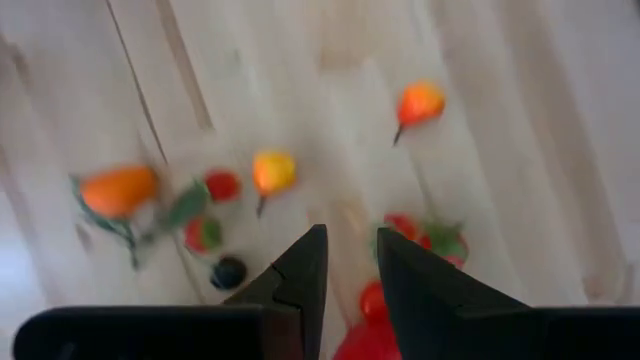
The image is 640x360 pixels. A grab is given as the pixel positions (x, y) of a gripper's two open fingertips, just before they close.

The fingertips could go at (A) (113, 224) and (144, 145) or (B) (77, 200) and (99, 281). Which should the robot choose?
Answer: A

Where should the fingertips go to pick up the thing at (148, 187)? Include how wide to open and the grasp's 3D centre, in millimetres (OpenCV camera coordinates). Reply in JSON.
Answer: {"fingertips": [[122, 157], [145, 226]], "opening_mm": 54, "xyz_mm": [-139, 7, 237]}

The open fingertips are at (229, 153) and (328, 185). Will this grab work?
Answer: Yes

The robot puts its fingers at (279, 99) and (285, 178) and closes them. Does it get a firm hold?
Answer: No

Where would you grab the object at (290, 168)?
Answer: [[273, 138], [281, 208]]

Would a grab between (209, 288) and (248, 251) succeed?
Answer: Yes

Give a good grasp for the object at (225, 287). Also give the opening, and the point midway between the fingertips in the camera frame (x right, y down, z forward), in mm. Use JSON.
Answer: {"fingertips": [[208, 288], [252, 255]], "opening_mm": 43, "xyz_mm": [-69, 67, 242]}

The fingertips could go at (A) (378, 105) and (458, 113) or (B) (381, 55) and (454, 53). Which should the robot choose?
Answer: A

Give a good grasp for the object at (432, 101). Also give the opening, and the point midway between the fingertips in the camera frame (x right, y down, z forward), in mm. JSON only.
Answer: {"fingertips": [[398, 79], [438, 134]], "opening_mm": 48, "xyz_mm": [68, -54, 229]}

